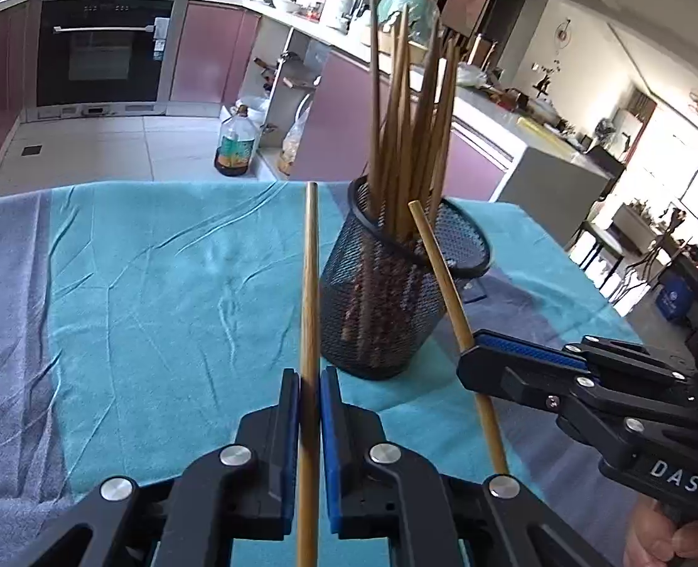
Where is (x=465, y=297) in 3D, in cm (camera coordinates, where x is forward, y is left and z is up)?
(33.2, -10.3, -1.2)

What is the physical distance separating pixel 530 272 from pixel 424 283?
0.299 m

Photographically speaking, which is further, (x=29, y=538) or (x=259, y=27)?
(x=259, y=27)

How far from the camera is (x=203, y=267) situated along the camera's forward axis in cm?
24.7

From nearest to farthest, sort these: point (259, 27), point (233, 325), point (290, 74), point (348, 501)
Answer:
1. point (348, 501)
2. point (233, 325)
3. point (290, 74)
4. point (259, 27)

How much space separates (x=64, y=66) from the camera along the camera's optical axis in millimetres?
1371

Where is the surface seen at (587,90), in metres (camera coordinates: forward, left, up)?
(3.895, -3.213, 2.473)

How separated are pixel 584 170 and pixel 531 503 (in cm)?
104.2

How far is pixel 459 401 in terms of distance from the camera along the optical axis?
244mm

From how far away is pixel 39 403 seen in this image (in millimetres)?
136

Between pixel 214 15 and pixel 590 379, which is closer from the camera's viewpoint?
pixel 590 379

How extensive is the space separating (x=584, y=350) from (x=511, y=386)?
1.96 inches

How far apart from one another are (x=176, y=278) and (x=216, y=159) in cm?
159.9

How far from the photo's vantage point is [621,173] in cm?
234.0

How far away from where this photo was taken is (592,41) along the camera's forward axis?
345.1cm

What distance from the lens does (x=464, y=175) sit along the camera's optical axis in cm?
79.5

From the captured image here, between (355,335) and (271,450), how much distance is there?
137 millimetres

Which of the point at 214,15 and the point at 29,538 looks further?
the point at 214,15

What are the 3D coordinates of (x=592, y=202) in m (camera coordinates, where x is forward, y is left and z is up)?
(1.027, -0.779, 0.250)

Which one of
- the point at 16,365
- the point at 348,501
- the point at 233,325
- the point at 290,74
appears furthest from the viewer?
the point at 290,74

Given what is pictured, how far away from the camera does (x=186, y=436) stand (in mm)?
163

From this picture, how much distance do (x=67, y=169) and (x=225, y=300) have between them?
1637 millimetres

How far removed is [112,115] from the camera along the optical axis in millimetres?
1740
